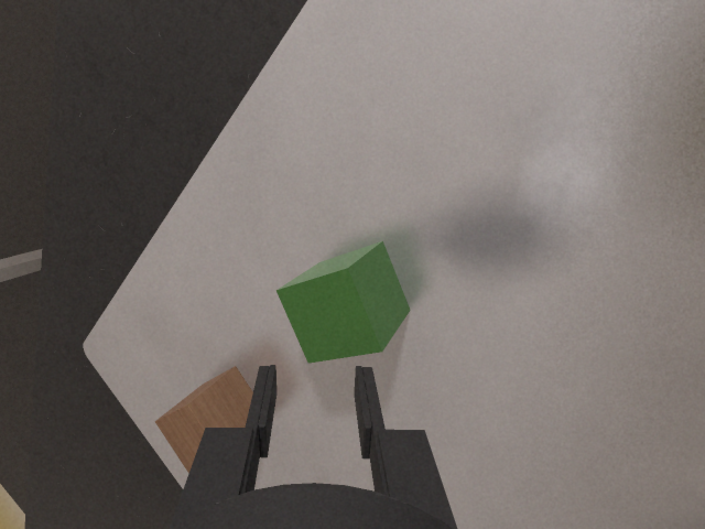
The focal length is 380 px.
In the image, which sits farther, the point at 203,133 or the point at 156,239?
the point at 156,239

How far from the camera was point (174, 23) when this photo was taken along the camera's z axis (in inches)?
9.10

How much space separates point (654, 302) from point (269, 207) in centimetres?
20.3

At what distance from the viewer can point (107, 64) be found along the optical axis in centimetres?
26.4

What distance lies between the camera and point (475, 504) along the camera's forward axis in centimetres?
25.1

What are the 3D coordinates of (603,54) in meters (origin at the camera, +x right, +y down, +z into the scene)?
(0.097, -0.082, 0.158)

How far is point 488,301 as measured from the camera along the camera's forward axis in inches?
8.12

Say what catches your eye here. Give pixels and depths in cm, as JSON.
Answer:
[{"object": "cube", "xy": [206, 412], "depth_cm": 26.7}, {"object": "block", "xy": [346, 304], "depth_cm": 18.3}]

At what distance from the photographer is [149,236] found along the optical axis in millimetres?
303

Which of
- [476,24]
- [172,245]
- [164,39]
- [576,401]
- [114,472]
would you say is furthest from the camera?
[114,472]

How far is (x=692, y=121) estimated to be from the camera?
155 millimetres

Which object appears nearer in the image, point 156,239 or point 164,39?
point 164,39

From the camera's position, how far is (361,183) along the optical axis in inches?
8.40

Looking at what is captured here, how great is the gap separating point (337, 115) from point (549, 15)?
10.0cm

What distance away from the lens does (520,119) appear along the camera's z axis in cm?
17.5

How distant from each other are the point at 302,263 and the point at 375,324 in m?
0.081

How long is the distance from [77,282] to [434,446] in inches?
14.68

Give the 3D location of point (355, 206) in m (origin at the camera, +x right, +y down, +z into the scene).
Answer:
(0.001, -0.033, 0.219)
